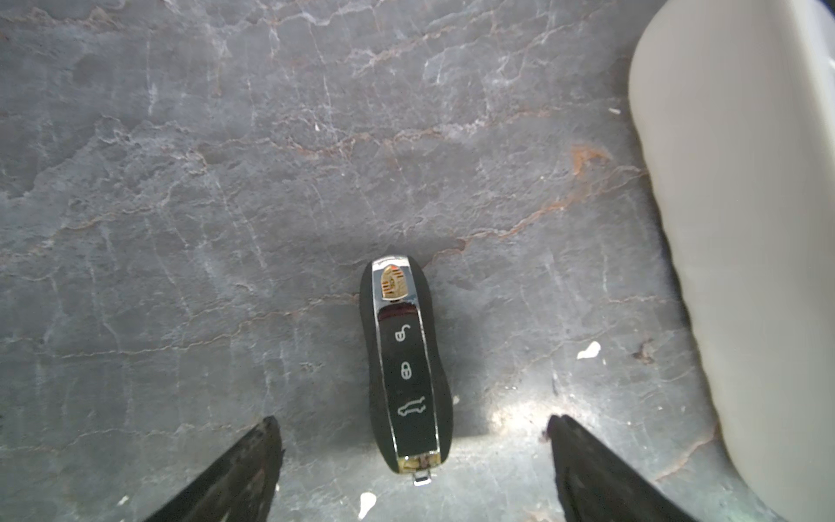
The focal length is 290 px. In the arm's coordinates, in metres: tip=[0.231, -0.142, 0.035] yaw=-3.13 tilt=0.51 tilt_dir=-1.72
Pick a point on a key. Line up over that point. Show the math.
Key: at (405, 362)
Going straight down, the gripper lands at: (411, 411)
Gap right in the picture ≈ -0.003 m
Gap up in the picture ≈ 0.017 m
Picture right, in the arm's axes = (cos(yaw), sin(yaw)) = (cos(-3.13), sin(-3.13)) = (-1.000, -0.012)
Picture up, in the arm's axes = (-sin(yaw), cos(yaw)) = (0.012, -1.000)
Move = gap right × picture right + gap up × picture up = -0.003 × (-1.000, -0.012) + 0.017 × (0.012, -1.000) = (0.003, -0.017) m
Goal = tip + move = (0.231, -0.142) + (0.003, -0.017) = (0.234, -0.159) m
Length of the move = √(0.003² + (-0.017)²) = 0.017 m
Lined up before the move (within 0.02 m)? 0.017 < 0.02, so yes
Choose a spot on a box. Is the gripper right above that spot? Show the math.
Box: at (746, 225)
Going straight down, the gripper lands at: (411, 411)
Gap right in the picture ≈ 0.109 m
Gap up in the picture ≈ 0.063 m
Picture right, in the arm's axes = (cos(yaw), sin(yaw)) = (cos(-3.13), sin(-3.13)) = (-1.000, -0.012)
Picture up, in the arm's axes = (-sin(yaw), cos(yaw)) = (0.012, -1.000)
Move = gap right × picture right + gap up × picture up = 0.109 × (-1.000, -0.012) + 0.063 × (0.012, -1.000) = (-0.108, -0.064) m
Goal = tip + move = (0.231, -0.142) + (-0.108, -0.064) = (0.123, -0.206) m
Length of the move = √((-0.108)² + (-0.064)²) = 0.126 m
Lined up (within 0.02 m)? 0.126 ≥ 0.02, so no
